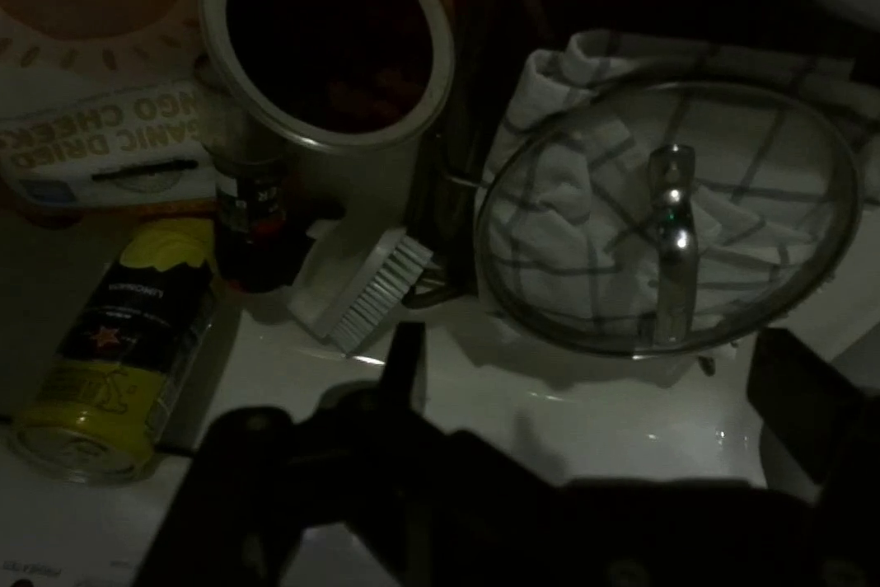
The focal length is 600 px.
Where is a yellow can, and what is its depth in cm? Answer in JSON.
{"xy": [88, 429], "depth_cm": 25.4}
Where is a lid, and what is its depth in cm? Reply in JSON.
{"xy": [671, 213], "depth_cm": 24.3}
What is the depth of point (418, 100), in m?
0.229
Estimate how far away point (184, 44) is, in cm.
24.9
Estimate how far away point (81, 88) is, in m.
0.246
